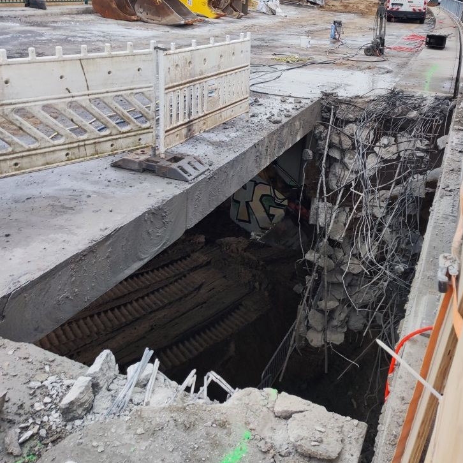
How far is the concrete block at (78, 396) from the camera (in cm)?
304.7
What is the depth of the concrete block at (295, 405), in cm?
333.4
